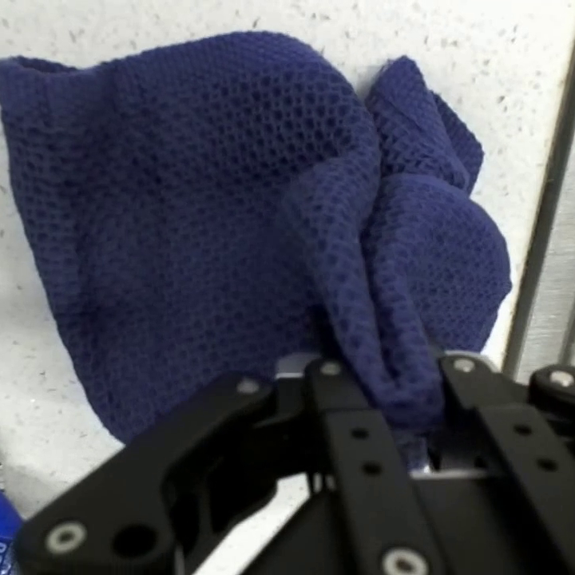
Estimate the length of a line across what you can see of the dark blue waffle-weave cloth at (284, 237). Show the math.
Actual span ≈ 15.1 cm
Endpoints: (37, 265), (487, 215)
Span in the image = √((487 − 37)² + (265 − 215)²) = 453 px
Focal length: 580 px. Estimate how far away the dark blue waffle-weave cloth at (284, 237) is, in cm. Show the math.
Distance from the camera = focal length × actual span ÷ span in the image = 580 × 15.1 ÷ 453 = 19.3 cm
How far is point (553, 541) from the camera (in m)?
0.073
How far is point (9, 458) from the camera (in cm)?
28.7
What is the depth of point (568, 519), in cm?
7.6
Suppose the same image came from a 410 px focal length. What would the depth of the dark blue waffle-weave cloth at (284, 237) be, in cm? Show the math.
Distance from the camera = focal length × actual span ÷ span in the image = 410 × 15.1 ÷ 453 = 13.7 cm
